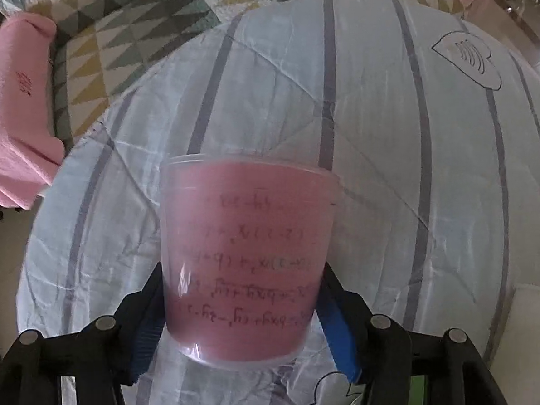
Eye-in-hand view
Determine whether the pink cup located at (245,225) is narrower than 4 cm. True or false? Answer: False
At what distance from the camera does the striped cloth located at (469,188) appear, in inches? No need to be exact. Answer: 5 in
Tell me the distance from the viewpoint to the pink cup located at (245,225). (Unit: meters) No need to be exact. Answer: 0.08 m
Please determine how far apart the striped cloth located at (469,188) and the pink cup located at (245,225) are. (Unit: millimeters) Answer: 139 mm
